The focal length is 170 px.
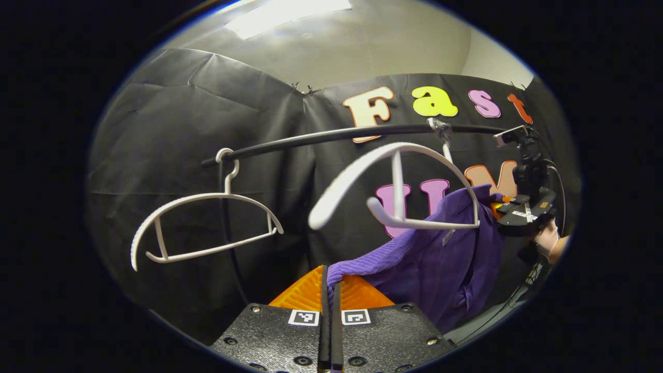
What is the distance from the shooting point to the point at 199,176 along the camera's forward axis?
1.085 ft

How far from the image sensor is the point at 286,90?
2.529 feet

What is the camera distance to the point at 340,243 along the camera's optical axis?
659mm

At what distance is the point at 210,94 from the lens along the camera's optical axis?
1.174 feet

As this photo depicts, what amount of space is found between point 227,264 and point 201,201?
0.675 feet

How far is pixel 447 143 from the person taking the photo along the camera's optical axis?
204 millimetres

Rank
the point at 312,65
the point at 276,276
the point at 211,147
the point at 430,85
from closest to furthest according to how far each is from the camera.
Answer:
the point at 211,147, the point at 276,276, the point at 430,85, the point at 312,65

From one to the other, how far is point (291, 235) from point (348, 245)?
23.5 centimetres

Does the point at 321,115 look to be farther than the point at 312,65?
No

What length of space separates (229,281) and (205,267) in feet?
0.279

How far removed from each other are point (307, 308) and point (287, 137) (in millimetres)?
749

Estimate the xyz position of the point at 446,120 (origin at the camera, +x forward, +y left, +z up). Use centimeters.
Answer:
(55.2, -52.3, 34.5)

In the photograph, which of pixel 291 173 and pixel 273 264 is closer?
pixel 273 264

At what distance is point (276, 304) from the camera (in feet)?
0.233

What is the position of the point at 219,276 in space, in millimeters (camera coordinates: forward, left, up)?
(304, 297, -268)

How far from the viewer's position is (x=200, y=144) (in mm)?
341

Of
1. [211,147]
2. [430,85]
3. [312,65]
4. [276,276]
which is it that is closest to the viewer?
[211,147]

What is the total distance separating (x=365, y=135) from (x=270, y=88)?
73.8cm

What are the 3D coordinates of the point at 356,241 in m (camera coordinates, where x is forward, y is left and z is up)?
(0.638, -0.103, -0.247)

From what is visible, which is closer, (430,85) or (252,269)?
(252,269)

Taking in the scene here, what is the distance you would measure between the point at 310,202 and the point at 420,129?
61.9 cm

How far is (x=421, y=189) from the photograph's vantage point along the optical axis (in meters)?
0.605

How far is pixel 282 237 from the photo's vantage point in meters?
0.555
